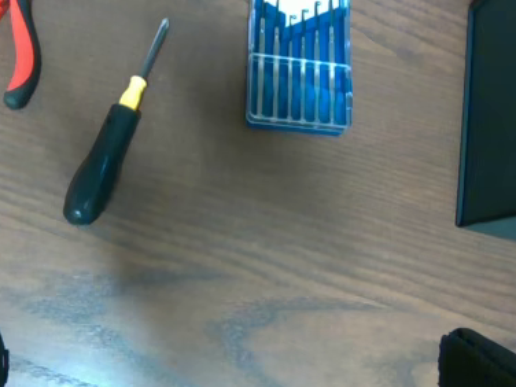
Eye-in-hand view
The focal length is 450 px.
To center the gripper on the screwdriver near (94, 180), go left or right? left
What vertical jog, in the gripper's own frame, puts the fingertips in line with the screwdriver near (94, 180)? down: 3.6 centimetres
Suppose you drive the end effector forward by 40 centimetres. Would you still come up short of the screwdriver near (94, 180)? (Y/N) N
